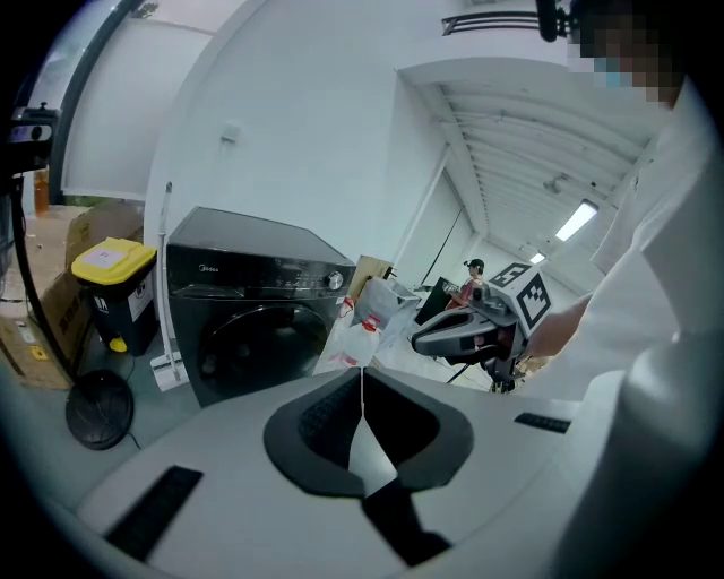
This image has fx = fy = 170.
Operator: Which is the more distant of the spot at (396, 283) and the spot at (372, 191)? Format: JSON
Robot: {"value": "spot at (396, 283)"}
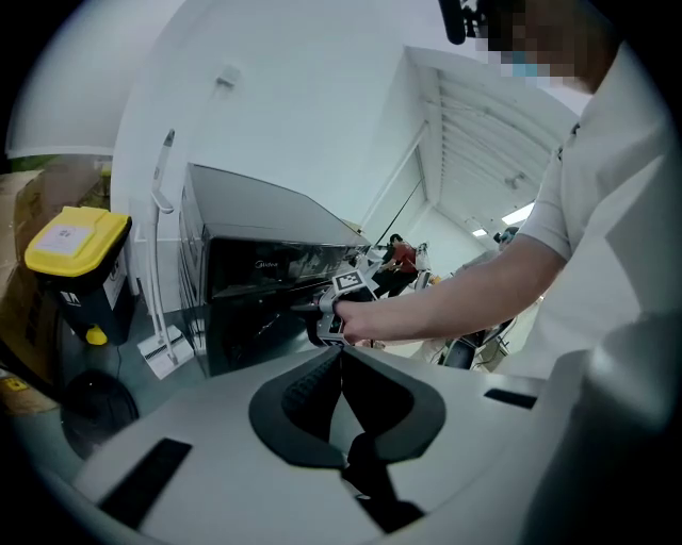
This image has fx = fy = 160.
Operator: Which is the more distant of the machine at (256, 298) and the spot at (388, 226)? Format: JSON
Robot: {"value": "spot at (388, 226)"}
